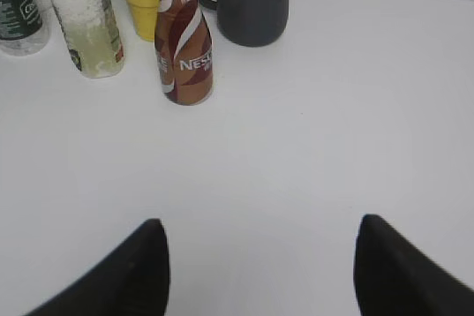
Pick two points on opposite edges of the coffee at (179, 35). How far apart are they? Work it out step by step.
Real size ≈ 5.3 cm
Endpoints: (154, 35), (210, 35)
Size in the image = 210 - 154 = 56 px
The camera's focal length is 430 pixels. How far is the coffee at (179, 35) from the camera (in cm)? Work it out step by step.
Depth = focal length * real size / size in the image = 430 * 5.3 / 56 = 40.7 cm
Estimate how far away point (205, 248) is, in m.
0.37
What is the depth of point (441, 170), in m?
0.44
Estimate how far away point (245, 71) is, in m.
0.51
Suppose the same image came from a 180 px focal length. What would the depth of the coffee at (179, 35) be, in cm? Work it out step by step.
Depth = focal length * real size / size in the image = 180 * 5.3 / 56 = 17.0 cm
